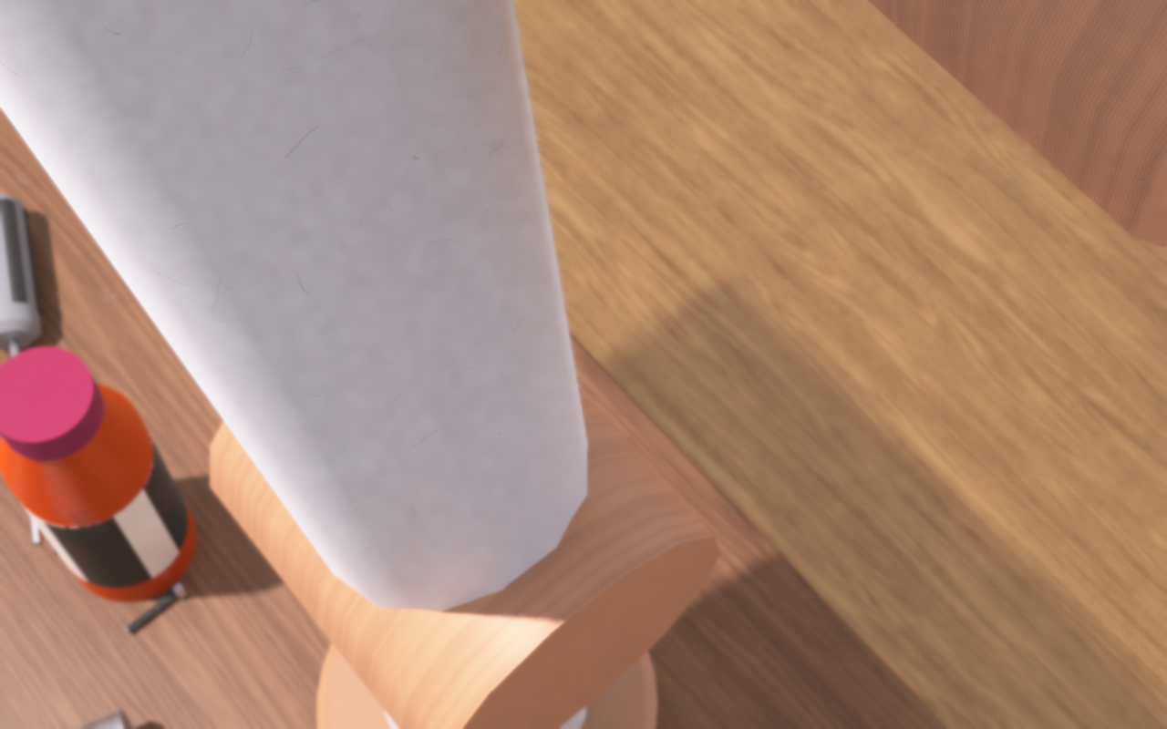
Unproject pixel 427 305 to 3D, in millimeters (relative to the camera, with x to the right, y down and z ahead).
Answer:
(-21, -8, 219)

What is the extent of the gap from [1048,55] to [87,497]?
0.39m

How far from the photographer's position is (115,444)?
0.49 meters

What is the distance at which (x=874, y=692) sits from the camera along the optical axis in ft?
1.82

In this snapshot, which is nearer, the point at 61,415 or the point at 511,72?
the point at 511,72

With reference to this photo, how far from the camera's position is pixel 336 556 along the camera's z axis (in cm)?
32.2

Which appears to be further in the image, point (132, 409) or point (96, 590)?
point (96, 590)

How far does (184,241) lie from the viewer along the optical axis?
193 mm

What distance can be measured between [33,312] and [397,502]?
0.36 m

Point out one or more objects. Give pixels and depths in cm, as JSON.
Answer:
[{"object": "screwdriver", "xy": [17, 290], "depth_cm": 59.5}]

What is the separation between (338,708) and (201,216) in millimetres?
352

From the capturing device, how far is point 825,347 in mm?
1627

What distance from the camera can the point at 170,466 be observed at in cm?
58.7

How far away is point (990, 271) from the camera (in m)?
1.67

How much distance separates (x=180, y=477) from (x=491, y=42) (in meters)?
0.42

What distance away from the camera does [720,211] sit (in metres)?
1.70

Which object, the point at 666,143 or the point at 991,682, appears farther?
the point at 666,143

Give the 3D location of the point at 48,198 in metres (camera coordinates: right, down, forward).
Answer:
(-0.205, -0.064, 0.637)
